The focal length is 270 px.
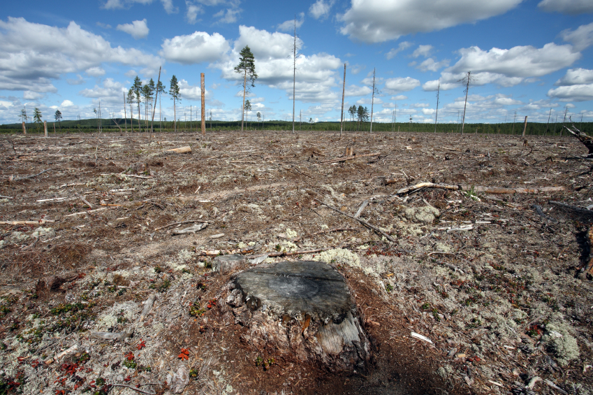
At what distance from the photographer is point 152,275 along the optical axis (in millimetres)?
5340

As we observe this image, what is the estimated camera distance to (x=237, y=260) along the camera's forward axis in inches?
214

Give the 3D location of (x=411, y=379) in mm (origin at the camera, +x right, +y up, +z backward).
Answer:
(1452, -2310, -3402)

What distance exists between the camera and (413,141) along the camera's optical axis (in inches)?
1162

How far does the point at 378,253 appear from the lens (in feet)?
20.7

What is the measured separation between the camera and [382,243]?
6836 mm

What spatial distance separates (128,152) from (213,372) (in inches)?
764

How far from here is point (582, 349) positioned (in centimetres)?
361

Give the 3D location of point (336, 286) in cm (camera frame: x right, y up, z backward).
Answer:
(61, -135, -409)

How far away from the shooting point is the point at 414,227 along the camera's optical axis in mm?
7609

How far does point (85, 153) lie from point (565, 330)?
24.0 metres

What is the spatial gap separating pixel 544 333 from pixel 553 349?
32cm

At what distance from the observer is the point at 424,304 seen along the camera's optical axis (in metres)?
4.74

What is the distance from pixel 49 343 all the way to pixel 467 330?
605 cm

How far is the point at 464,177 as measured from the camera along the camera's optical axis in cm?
1241

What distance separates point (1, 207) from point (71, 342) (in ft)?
27.1

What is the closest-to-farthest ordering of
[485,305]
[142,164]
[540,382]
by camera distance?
[540,382] → [485,305] → [142,164]

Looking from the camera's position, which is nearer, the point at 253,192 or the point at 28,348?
the point at 28,348

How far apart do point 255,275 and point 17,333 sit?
3393 millimetres

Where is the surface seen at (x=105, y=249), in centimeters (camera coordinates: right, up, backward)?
(-452, -123, -637)

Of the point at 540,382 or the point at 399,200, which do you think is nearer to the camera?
the point at 540,382

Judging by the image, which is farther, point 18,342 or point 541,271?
point 541,271

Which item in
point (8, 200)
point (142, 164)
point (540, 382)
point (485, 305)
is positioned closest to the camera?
point (540, 382)
